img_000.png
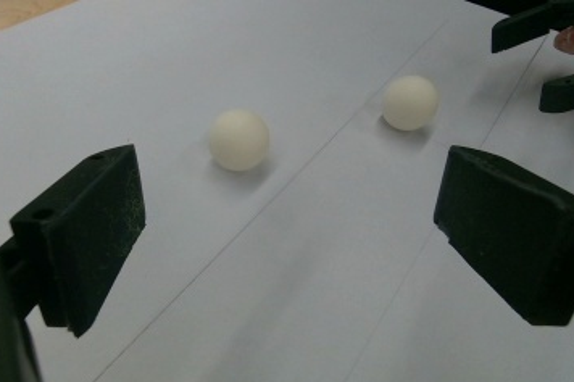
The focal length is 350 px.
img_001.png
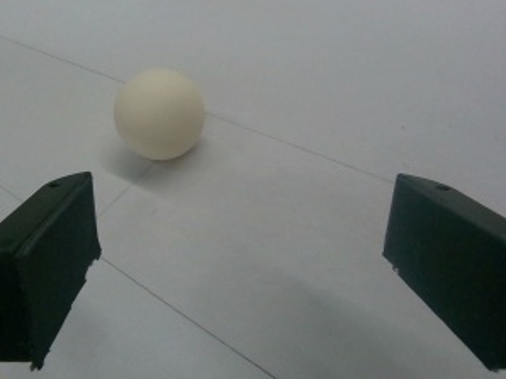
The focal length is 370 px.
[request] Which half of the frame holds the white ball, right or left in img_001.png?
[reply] left
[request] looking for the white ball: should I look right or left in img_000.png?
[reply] right
